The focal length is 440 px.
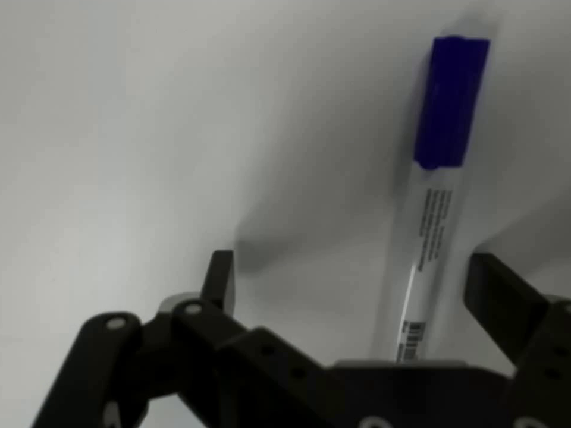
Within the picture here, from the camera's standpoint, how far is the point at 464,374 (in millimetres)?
95

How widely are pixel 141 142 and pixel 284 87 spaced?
0.055m

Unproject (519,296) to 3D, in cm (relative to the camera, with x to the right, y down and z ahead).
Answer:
(6.8, 2.4, 13.0)

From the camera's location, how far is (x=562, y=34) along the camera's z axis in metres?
0.138

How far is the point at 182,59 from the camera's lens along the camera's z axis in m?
0.145

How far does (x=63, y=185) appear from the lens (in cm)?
16.2

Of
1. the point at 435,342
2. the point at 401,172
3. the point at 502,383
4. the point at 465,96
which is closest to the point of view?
the point at 502,383

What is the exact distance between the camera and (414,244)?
0.150 m

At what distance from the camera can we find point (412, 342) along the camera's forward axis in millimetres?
159

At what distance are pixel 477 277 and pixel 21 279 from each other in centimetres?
17.7

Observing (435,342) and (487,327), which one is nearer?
(487,327)

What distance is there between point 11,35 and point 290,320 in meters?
0.144

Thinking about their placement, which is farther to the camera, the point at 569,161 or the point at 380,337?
the point at 380,337

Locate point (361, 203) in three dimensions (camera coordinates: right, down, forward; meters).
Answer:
(0.027, -0.004, 0.159)

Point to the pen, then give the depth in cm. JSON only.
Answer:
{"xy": [438, 202], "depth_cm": 14.2}

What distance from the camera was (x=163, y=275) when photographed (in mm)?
173

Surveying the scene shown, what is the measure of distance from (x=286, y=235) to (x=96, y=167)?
0.075m

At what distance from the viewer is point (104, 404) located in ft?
0.268
